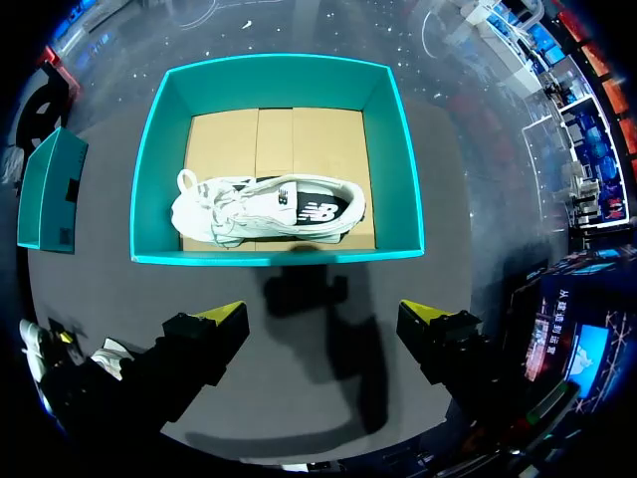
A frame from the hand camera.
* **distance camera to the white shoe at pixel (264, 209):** 24.8 cm
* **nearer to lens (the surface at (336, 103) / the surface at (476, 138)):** The surface at (336, 103)
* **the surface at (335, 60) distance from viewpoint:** 24.5 cm
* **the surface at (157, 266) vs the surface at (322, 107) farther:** The surface at (322, 107)
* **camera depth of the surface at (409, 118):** 42.1 cm
